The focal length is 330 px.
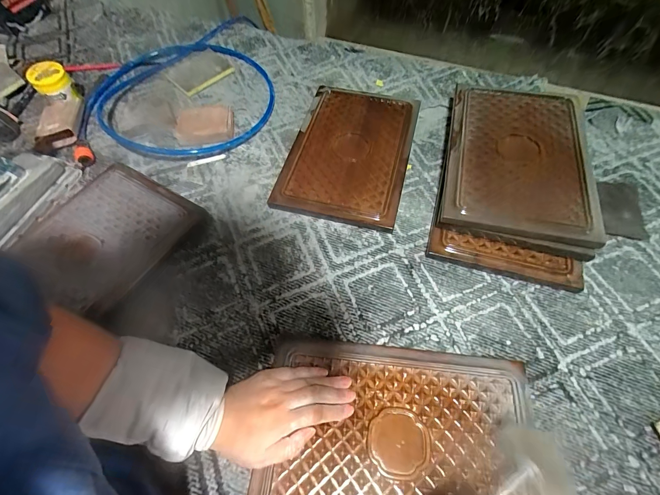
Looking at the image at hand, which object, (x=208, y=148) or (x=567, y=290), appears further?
(x=208, y=148)

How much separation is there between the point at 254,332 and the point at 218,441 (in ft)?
0.45

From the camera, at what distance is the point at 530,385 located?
419mm

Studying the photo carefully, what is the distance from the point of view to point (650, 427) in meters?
0.39

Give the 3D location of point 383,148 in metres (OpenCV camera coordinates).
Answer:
(0.100, -0.186, 0.624)

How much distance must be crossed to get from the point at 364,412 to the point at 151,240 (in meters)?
0.38

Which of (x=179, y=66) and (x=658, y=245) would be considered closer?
(x=658, y=245)

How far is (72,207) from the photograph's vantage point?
1.738 feet

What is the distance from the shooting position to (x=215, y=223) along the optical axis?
0.56 m

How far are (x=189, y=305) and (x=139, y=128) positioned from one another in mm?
398

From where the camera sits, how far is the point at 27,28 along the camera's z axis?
896 mm

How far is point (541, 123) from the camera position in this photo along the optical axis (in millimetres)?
571

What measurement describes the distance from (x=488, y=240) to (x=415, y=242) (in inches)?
4.12

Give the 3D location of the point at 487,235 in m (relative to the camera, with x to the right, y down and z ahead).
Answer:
(0.232, -0.018, 0.491)

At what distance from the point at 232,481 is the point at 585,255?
1.755ft

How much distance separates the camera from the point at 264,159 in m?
0.63

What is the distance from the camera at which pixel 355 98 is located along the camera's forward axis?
68.9cm

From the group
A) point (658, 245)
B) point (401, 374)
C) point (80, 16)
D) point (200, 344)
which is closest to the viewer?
point (401, 374)

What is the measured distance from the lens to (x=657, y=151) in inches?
23.53

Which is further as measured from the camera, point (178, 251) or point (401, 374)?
point (178, 251)

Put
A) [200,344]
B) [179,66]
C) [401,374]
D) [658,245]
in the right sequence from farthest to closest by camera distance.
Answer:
[179,66]
[658,245]
[200,344]
[401,374]

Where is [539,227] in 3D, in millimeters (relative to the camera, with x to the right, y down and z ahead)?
(288, -27, 458)

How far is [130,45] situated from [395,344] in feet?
3.15
